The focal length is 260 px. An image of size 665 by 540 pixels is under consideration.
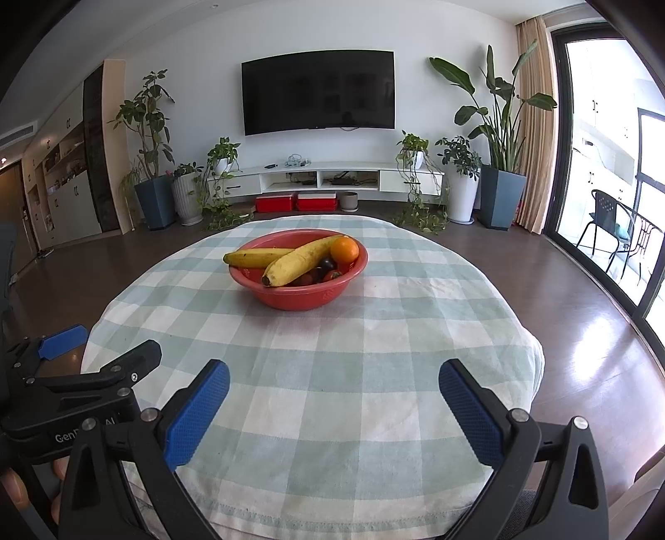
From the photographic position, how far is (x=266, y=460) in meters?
0.168

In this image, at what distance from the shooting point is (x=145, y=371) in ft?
0.374

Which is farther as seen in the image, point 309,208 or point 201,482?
point 309,208

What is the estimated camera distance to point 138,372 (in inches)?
4.21

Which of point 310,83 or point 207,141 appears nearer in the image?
point 310,83

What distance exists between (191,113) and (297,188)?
1.387m

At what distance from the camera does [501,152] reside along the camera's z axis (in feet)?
5.051

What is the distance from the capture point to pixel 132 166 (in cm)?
191.5

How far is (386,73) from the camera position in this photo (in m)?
1.535

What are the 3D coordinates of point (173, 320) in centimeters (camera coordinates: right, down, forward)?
(-23.2, 4.7, 31.6)

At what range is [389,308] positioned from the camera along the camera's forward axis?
330mm

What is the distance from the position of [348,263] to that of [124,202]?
3.102 meters

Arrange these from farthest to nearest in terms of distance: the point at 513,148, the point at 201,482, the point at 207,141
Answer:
the point at 207,141 → the point at 513,148 → the point at 201,482

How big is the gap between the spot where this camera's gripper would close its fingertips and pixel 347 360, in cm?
13.9

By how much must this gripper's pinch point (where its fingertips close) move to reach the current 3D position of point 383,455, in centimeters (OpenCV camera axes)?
(3.9, 9.9, 4.1)

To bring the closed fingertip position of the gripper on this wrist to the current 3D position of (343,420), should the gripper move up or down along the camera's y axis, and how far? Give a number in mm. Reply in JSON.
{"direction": "down", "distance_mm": 80}

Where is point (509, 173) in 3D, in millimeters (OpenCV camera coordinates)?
(1433, -934, 1551)

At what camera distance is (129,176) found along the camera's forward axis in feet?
6.128

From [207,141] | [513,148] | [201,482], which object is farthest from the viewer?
[207,141]

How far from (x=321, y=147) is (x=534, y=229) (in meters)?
2.182

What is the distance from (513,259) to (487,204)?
0.652 metres

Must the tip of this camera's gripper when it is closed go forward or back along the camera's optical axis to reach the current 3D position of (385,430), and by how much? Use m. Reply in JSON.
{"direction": "forward", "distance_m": 0.061}

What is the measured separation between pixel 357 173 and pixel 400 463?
7.342 feet

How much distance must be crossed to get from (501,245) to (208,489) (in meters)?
2.127

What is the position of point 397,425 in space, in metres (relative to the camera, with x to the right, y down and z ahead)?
(0.056, 0.119, 0.194)

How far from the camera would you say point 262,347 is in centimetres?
27.9
